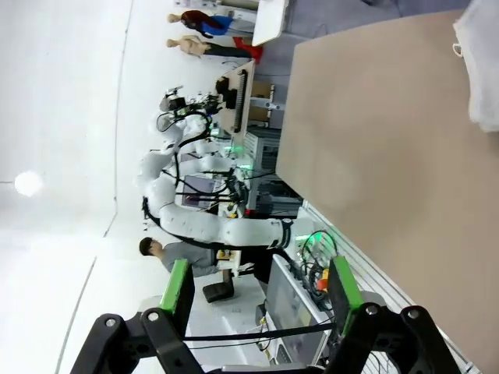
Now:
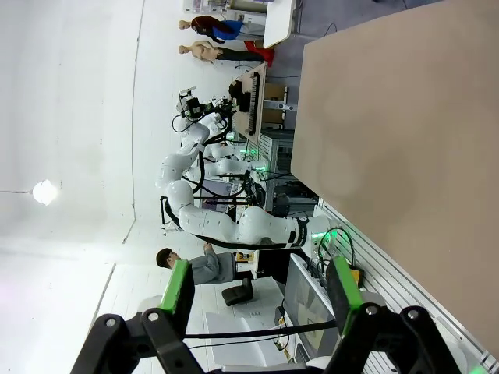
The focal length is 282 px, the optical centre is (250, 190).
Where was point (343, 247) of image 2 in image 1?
[327, 250]
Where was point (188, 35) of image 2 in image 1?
[177, 29]
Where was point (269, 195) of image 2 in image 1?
[252, 194]
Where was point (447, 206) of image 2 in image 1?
[435, 218]
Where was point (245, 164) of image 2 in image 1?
[230, 161]
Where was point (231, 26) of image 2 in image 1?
[220, 22]
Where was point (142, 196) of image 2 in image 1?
[124, 190]
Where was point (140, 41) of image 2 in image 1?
[128, 33]
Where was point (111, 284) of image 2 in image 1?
[91, 278]
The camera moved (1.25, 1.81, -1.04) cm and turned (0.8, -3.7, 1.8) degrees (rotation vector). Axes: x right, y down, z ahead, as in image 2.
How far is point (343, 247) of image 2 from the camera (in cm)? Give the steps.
Same point in image 1: (327, 250)
Lens distortion: too large to triangulate
Depth ≈ 106.7 cm
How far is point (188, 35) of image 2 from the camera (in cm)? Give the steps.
Same point in image 1: (177, 29)
Lens distortion: too large to triangulate
Depth ≈ 458.6 cm
